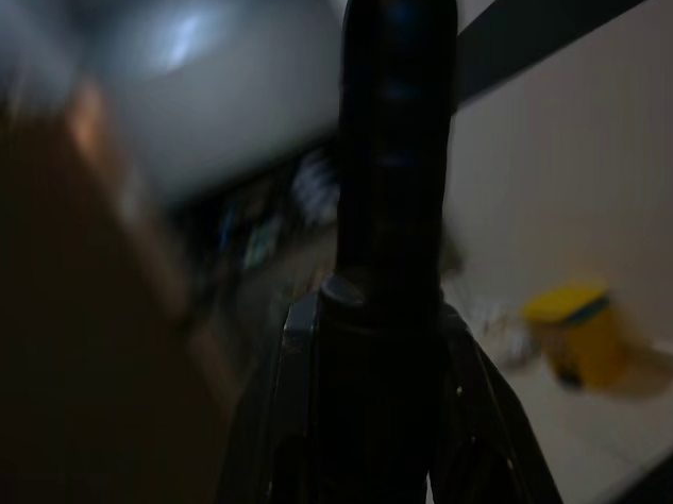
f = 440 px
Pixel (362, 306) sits 0.075m from the camera.
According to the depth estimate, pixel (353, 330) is 0.074m from the camera.
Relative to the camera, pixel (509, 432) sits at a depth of 0.067m.
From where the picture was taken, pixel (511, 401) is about 0.073m away.
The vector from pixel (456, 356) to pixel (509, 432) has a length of 0.014m.
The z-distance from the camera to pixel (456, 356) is 0.075m.
